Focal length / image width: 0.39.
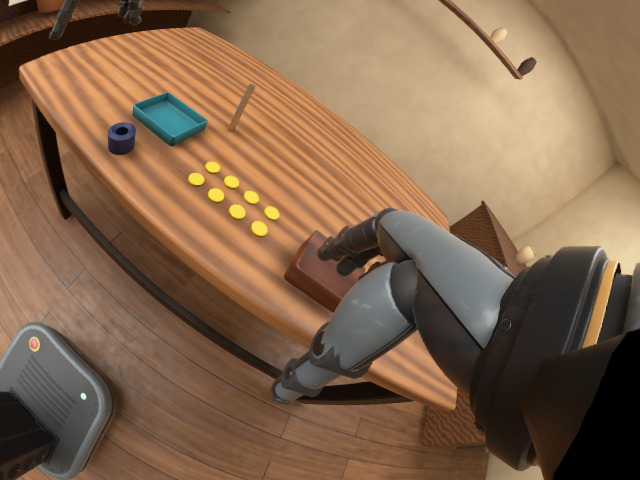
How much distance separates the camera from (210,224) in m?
0.379

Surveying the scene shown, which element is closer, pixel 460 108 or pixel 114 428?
pixel 114 428

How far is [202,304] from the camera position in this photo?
1013 mm

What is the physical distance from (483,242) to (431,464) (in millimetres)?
1910

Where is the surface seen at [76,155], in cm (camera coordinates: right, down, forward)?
(-47.5, -16.5, 29.2)

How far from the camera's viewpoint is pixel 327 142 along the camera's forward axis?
2.502ft

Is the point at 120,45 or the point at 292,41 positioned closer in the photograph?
the point at 120,45

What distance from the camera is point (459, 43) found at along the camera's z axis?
1851mm

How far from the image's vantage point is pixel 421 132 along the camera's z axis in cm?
274.5

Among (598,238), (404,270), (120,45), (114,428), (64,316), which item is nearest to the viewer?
(404,270)

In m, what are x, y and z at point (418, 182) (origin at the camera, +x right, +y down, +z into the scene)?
(1.376, -0.803, 3.198)

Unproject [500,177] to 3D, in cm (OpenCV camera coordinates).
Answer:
(247.4, -85.7, 267.7)

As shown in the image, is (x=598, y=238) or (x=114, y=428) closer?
(x=114, y=428)

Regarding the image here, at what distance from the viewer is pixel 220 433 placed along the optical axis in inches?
29.16

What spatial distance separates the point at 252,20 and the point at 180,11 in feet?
3.292

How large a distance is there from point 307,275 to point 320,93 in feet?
10.280

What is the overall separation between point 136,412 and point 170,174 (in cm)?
92.6

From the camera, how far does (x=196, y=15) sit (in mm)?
2304

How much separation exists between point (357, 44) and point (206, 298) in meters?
3.030

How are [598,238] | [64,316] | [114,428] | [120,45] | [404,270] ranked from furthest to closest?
1. [598,238]
2. [64,316]
3. [114,428]
4. [120,45]
5. [404,270]

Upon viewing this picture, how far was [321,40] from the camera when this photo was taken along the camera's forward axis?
2.339m

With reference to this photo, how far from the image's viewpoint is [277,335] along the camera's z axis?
1.146 metres

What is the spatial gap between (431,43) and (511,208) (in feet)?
8.284
